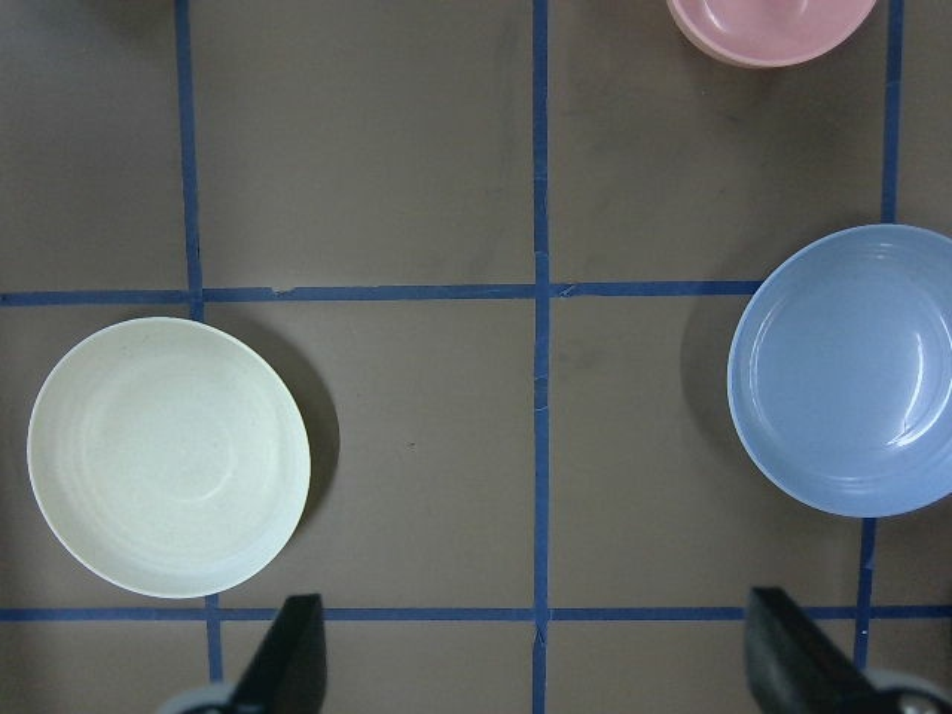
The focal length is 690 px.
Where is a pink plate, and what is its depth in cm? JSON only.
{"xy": [745, 33], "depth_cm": 45.3}
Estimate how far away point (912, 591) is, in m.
0.51
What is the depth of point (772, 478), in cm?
47.3
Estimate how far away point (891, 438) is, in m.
0.49
